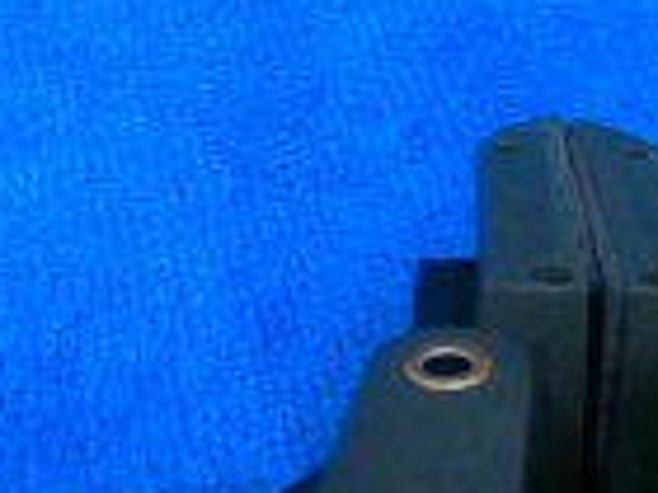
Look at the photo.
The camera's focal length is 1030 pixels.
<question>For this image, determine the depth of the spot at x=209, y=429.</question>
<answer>approx. 102 millimeters</answer>
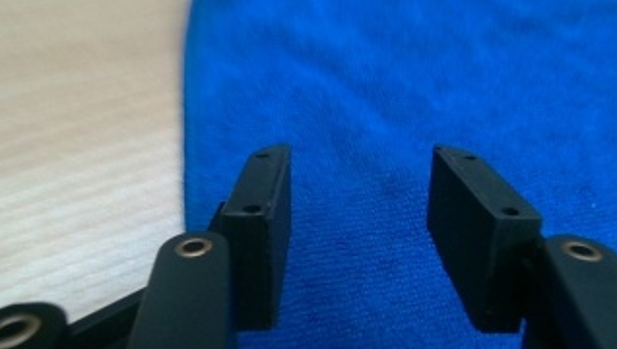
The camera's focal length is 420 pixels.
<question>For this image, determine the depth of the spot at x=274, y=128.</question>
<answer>approx. 174 millimeters</answer>
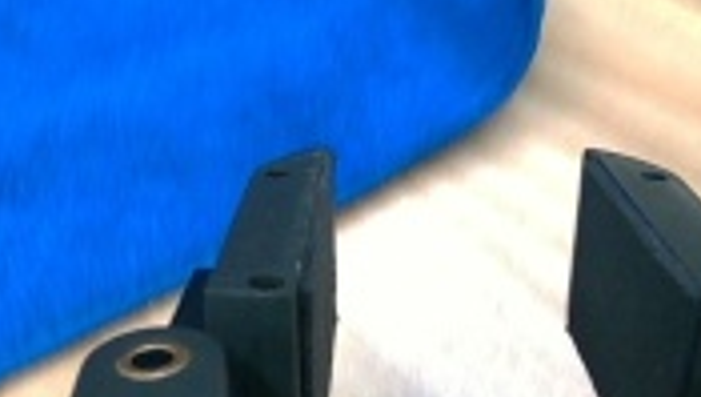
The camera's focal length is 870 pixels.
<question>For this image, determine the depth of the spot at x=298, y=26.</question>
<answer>approx. 185 millimeters</answer>
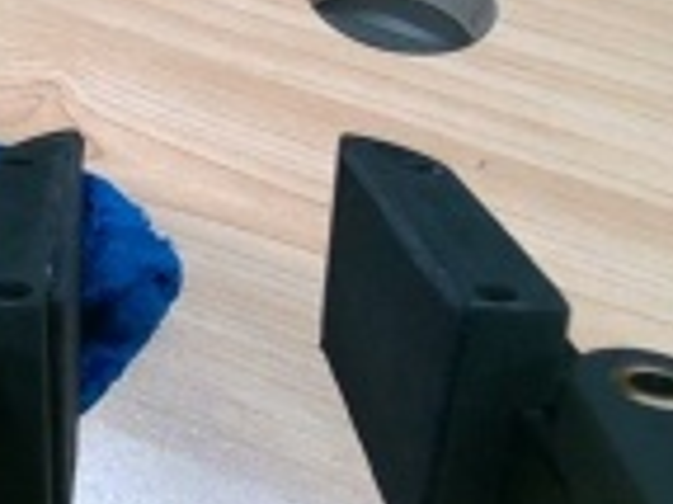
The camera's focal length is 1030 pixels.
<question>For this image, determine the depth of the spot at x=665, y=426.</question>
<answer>approx. 72 millimeters</answer>
